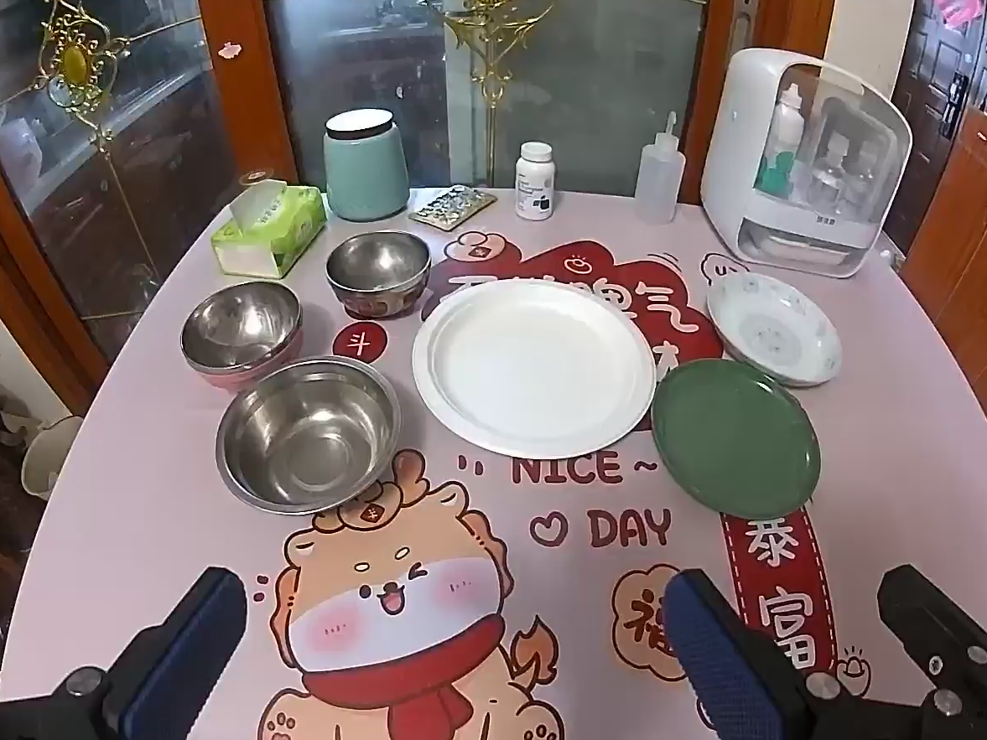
If the photo were cut vertically halfway between the squeeze bottle at 660,174 and the blister pack at 453,206, would the blister pack at 453,206 be on the right or left piece?
=> left
Hit the patterned plate at 773,329 from its left side, as seen in the image: would it move toward the picture's middle?
=> no
